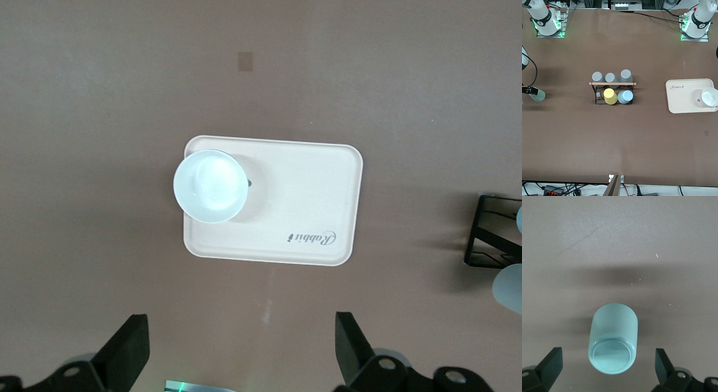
How far is the tray at pixel x=310, y=205 from where the picture was taken?

0.566m

From this vantage point, how far off is the bowl at pixel x=209, y=186?

0.548m

Compared with the spot at pixel x=503, y=302, is the spot at pixel x=107, y=207 farther from the camera?

yes

What's the range from the camera to the spot at pixel x=314, y=264?

0.589m

What's the camera depth reading for the spot at pixel x=270, y=125?

0.539m

Tell me the distance from the viewpoint to the spot at pixel x=278, y=170.

0.555m

what is the distance from camera to the spot at pixel x=202, y=292 minus the distance to the spot at pixel x=457, y=115

0.084m

